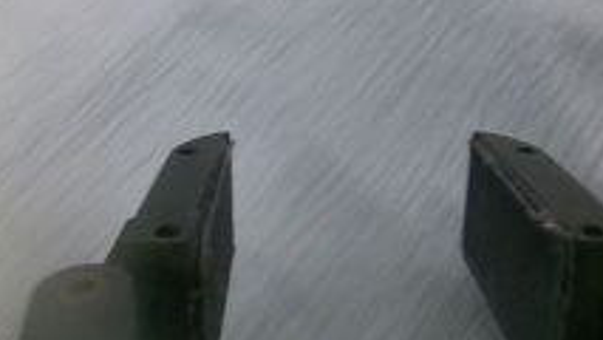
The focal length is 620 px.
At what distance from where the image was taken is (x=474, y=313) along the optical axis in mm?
113

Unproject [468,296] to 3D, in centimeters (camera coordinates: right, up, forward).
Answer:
(3.1, -2.3, 11.6)

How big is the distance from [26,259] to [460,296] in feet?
0.331

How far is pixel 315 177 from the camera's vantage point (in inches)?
5.77

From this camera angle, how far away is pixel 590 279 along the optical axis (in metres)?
0.072

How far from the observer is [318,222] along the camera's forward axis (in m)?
0.141

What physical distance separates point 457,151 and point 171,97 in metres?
0.075

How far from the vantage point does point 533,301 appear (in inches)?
3.12

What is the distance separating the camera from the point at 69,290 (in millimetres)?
68

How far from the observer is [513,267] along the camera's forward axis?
0.277 feet

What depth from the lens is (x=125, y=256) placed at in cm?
7.3

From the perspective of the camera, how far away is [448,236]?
13.5 cm

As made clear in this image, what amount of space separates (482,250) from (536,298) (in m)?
0.017

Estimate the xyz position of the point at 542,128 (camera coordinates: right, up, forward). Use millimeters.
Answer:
(56, 10, 143)

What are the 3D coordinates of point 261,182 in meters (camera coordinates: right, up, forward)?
(-0.010, -0.003, 0.148)
